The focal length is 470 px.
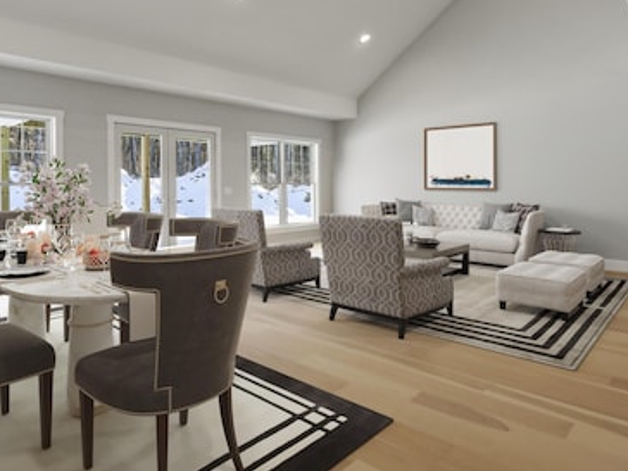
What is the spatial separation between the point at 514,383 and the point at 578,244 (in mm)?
4767

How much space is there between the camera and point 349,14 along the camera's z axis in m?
6.71

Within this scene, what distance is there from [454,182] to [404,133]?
1286 millimetres

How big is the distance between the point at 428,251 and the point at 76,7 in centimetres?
462

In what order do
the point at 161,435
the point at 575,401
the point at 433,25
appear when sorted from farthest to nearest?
the point at 433,25, the point at 575,401, the point at 161,435

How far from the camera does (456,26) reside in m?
7.68

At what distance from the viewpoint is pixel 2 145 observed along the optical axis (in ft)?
16.2

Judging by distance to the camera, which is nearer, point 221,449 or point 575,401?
point 221,449

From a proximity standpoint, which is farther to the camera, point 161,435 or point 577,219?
point 577,219

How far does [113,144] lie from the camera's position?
584 centimetres

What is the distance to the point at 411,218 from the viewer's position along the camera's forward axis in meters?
7.97

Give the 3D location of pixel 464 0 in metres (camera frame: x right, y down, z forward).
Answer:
(2.44, -3.87, 7.56)

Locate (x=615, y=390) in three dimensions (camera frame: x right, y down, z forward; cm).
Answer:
(171, 87, 295)

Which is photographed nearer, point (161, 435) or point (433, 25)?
point (161, 435)

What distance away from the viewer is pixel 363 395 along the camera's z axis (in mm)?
2777

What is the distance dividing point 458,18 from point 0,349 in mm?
7936

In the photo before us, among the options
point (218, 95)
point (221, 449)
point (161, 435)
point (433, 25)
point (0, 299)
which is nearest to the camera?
point (161, 435)

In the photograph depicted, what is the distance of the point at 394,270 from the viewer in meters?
3.69

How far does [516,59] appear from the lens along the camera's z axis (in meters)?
7.20

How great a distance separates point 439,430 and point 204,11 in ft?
16.5

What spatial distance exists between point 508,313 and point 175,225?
3.06 m

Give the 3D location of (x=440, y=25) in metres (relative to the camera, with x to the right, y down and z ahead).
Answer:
(2.12, -3.60, 7.84)

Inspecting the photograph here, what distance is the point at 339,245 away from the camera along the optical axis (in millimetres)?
3908
